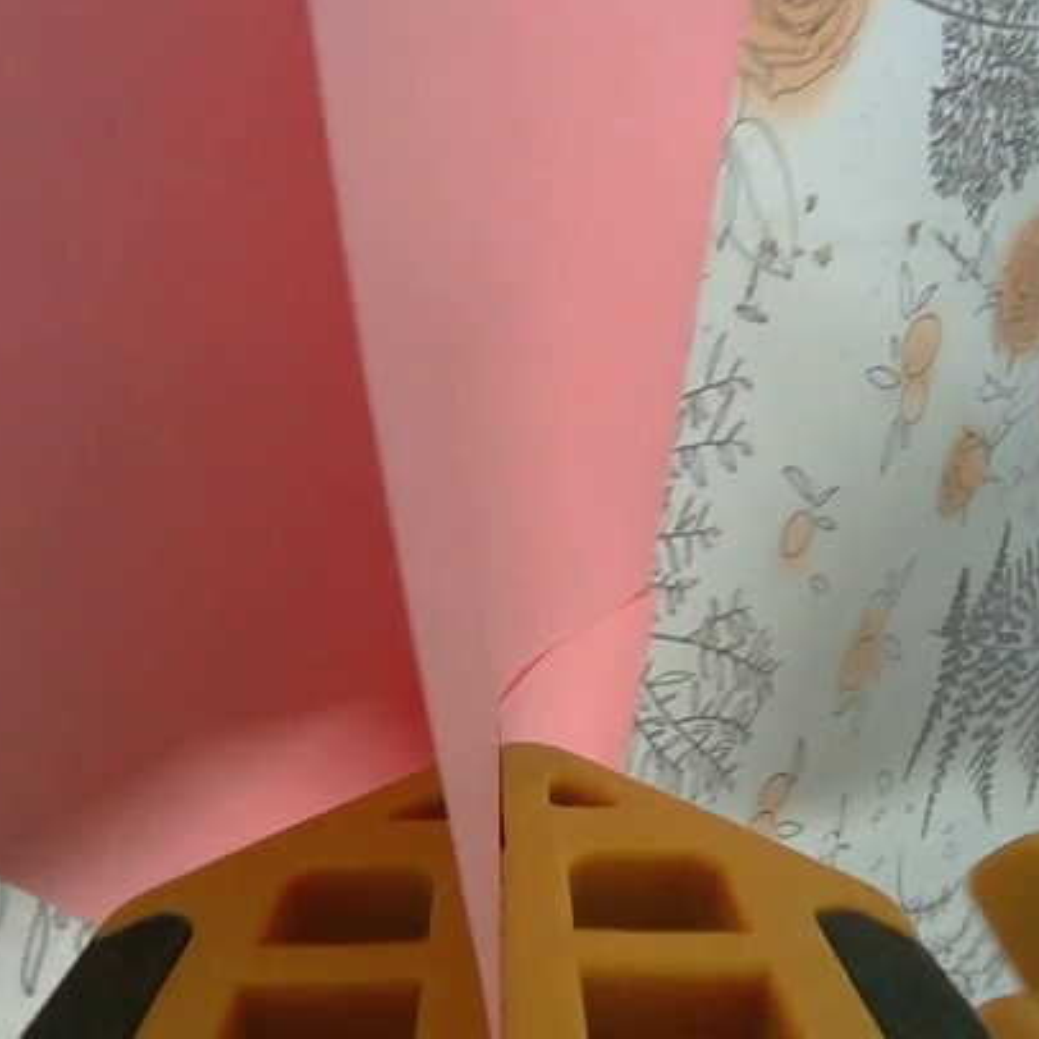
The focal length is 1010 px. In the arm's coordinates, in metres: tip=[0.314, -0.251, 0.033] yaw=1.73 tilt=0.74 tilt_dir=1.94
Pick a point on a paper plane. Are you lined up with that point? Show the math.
Paper plane: pixel (185, 326)
Spot straight below the gripper: (388, 720)
Offset right in the image ≈ -0.017 m
Offset up in the image ≈ 0.044 m
Image right, in the arm's axes = (cos(yaw), sin(yaw)) = (cos(1.73), sin(1.73)) = (-0.159, 0.987)
Image up, in the arm's axes = (-sin(yaw), cos(yaw)) = (-0.987, -0.159)
Move = offset right × image right + offset up × image up = -0.017 × (-0.159, 0.987) + 0.044 × (-0.987, -0.159) = (-0.041, -0.024) m
Goal = tip + move = (0.314, -0.251) + (-0.041, -0.024) = (0.273, -0.275) m
Distance to move = √((-0.041)² + (-0.024)²) = 0.048 m
Lined up (within 0.02 m)? 0.048 ≥ 0.02, so no
